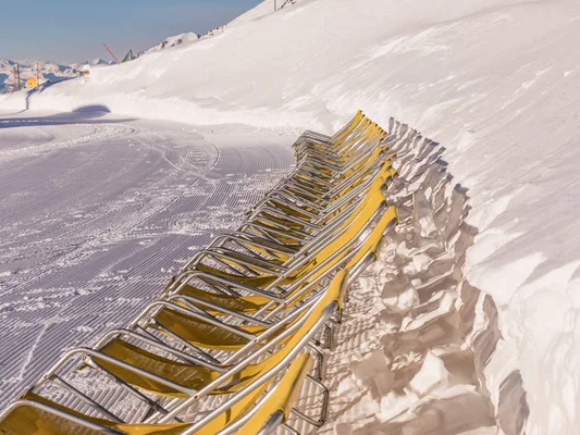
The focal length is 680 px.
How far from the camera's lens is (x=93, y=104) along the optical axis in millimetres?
35979

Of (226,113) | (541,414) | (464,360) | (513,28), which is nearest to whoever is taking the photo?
(541,414)

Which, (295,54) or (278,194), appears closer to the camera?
(278,194)

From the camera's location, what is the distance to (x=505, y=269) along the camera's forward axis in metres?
2.12

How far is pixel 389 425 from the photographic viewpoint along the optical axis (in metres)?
2.32

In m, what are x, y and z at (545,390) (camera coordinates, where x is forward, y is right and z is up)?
(1.56, 0.59, -0.40)

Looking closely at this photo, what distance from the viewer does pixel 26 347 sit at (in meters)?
3.55

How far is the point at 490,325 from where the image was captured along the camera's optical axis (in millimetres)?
2166

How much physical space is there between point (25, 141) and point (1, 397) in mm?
15215

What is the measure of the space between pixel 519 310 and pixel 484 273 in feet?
1.26

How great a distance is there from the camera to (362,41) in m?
24.7

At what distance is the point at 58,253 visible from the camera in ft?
17.6

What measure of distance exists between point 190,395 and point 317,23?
90.6ft

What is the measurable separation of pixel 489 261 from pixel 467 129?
3410mm

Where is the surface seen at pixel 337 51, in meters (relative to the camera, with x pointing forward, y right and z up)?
(24.52, 1.73, 6.00)

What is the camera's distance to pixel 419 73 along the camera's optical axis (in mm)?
13860

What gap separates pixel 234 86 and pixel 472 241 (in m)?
24.1

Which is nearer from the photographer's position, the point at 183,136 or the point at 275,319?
the point at 275,319

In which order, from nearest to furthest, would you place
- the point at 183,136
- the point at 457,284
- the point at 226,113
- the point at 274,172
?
the point at 457,284, the point at 274,172, the point at 183,136, the point at 226,113

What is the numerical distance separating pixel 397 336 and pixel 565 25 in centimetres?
872

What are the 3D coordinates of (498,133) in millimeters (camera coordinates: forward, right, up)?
(4724, 1463, 590)

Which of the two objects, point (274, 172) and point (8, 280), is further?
point (274, 172)

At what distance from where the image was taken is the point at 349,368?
3029 millimetres
